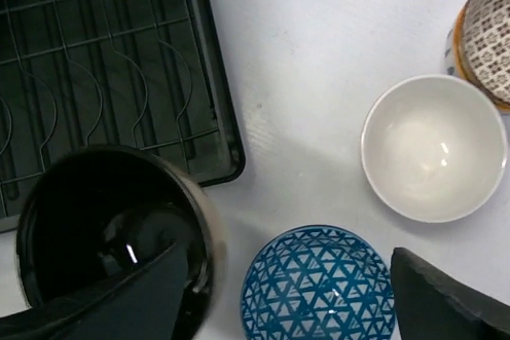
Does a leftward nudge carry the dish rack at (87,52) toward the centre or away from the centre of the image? away from the centre
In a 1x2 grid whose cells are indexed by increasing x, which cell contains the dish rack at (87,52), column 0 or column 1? column 0
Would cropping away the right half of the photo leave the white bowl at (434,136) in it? no
